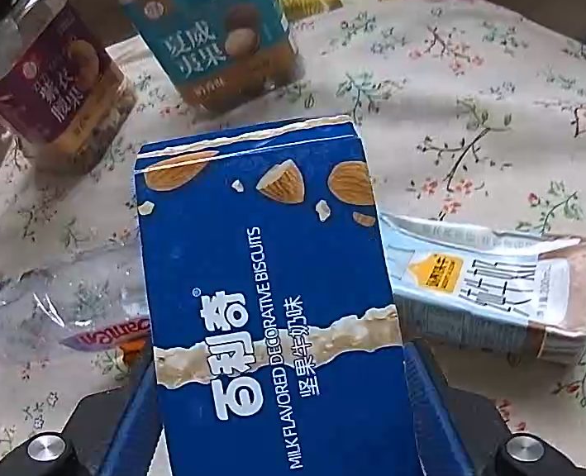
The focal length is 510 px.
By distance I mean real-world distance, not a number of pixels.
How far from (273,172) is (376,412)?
0.057 meters

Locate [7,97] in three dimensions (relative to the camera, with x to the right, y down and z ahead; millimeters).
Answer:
(-204, -100, 313)

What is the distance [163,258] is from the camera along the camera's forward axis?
0.107 m

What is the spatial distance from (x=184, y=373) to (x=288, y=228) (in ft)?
0.125

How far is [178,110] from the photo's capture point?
0.390 meters

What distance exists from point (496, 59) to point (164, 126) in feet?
0.836

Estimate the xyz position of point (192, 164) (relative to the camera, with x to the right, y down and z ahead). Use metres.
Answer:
(-0.023, -0.017, 0.113)

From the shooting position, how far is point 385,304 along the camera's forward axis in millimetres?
107

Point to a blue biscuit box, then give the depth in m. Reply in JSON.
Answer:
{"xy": [282, 330], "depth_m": 0.105}

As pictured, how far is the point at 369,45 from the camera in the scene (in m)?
0.355

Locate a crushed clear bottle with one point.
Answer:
(59, 306)

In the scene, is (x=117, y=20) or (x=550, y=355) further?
(x=117, y=20)

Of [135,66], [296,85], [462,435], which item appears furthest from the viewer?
[135,66]

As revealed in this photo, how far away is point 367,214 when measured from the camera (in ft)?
0.364

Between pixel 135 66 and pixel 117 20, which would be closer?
pixel 135 66

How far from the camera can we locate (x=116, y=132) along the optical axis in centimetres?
40.1

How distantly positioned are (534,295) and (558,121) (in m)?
0.128

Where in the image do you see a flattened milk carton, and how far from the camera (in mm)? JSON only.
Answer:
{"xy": [497, 289], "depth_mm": 210}

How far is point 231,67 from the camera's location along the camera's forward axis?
13.36 inches

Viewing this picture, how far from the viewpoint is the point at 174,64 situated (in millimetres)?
328
